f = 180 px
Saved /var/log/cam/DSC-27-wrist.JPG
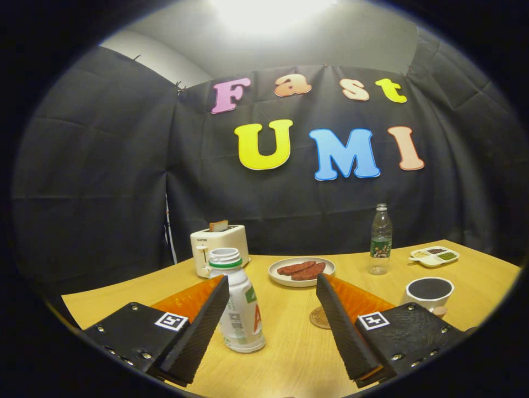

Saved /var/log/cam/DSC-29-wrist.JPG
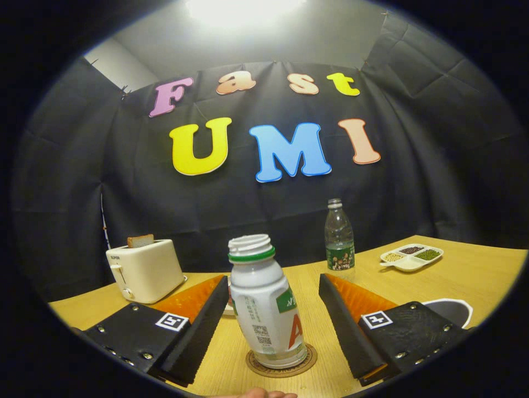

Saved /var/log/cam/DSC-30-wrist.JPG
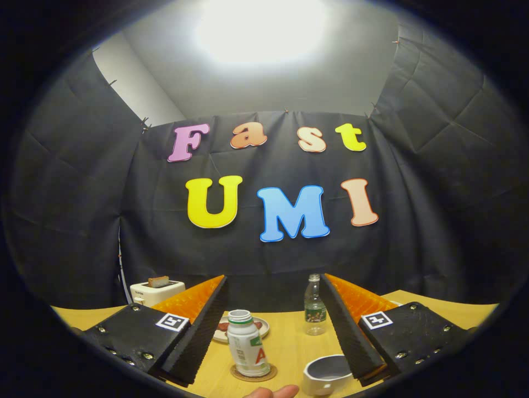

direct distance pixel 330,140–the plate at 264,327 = 1045 mm
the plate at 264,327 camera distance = 390 mm
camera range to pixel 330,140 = 940 mm
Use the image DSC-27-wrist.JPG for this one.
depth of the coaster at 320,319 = 238 mm
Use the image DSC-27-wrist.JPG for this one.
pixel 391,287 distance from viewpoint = 295 mm
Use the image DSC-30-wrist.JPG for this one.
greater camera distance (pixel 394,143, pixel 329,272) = pixel 394,143
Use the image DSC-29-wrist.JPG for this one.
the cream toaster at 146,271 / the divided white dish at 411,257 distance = 643 mm
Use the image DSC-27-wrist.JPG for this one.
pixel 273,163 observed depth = 832 mm
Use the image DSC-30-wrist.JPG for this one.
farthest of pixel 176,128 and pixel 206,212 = pixel 176,128
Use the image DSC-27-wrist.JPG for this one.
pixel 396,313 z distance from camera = 55 mm
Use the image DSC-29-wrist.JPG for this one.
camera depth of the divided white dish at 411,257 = 319 mm
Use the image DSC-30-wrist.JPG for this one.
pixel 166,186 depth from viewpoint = 874 mm
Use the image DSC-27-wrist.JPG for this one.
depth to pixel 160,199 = 918 mm
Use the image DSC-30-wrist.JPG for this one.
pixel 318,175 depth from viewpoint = 868 mm
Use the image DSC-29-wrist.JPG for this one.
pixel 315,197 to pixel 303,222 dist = 123 mm
